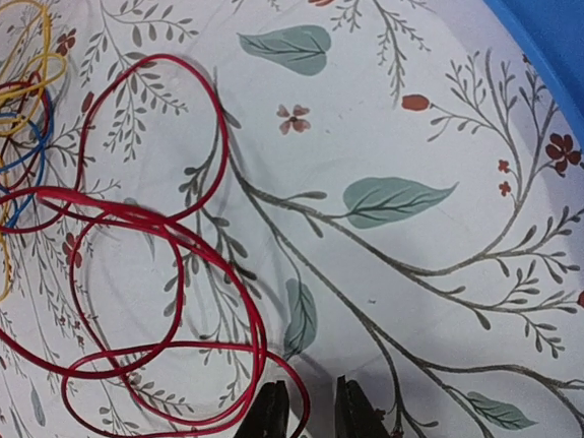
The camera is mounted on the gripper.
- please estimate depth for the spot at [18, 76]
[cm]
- 14.3 centimetres.
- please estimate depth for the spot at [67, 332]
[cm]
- 12.2 centimetres.
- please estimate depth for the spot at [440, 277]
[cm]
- 9.2 centimetres.
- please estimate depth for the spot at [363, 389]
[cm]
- 9.5 centimetres.
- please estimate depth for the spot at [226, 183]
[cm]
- 10.8 centimetres.
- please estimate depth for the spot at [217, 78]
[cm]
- 11.1 centimetres.
